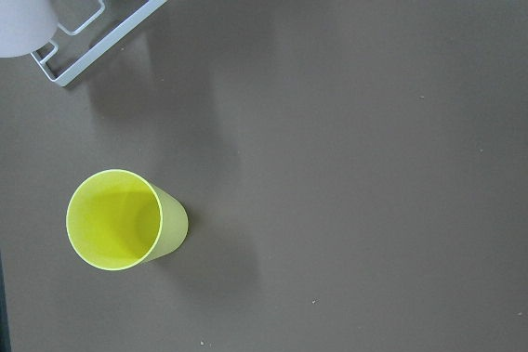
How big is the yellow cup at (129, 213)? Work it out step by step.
True size ≈ 8.3 cm
Edges: (68, 236), (174, 198)
Size in pixels = √((174 - 68)² + (236 - 198)²) = 113 px
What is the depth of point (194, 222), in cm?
39.2
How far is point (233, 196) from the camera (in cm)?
39.0
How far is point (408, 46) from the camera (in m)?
0.380
